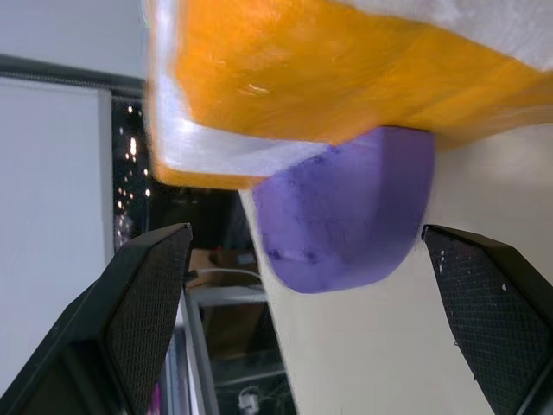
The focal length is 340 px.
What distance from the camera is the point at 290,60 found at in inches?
2.41

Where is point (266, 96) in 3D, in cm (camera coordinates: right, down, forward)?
(-0.2, -2.3, 7.0)

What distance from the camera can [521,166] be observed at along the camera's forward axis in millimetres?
108

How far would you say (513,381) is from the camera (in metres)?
0.065

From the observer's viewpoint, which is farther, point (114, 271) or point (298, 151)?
point (298, 151)

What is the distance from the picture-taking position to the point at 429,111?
8.9 cm

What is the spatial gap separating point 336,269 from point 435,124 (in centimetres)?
5.2

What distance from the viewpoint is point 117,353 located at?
6.0 cm

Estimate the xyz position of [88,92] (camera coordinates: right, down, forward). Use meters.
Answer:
(-0.418, -0.259, 0.755)

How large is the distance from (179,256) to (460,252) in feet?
0.237

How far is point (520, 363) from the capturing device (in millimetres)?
63

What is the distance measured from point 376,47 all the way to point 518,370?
0.066m

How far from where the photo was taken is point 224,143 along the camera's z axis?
9.8 cm

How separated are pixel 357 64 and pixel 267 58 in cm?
1.7

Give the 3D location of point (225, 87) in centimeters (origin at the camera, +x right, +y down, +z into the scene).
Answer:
(-1.0, -2.4, 6.8)

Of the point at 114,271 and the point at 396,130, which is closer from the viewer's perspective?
the point at 114,271

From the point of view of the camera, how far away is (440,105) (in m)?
0.086

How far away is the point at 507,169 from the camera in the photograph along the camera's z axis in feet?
0.366

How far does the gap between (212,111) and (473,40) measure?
54 millimetres

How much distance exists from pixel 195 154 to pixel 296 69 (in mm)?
54
